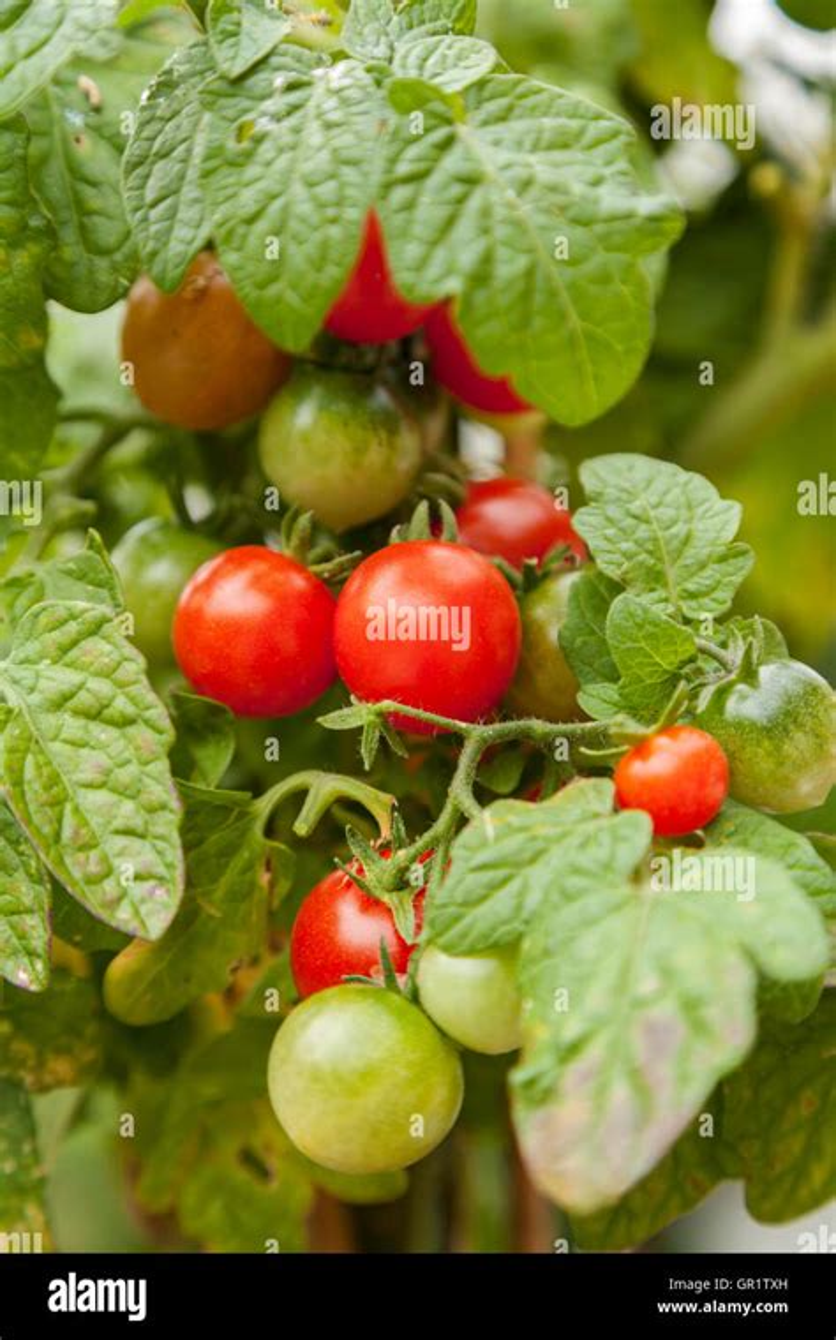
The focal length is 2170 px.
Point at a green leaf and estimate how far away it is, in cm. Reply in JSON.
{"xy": [646, 1011], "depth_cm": 27.8}
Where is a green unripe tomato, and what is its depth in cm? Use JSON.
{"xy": [364, 1079], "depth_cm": 30.5}
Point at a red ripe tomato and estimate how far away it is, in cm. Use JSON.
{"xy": [429, 632], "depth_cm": 32.7}
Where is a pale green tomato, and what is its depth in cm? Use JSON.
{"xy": [473, 997], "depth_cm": 30.2}
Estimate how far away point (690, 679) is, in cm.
32.3
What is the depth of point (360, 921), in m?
0.325
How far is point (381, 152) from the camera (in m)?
0.308
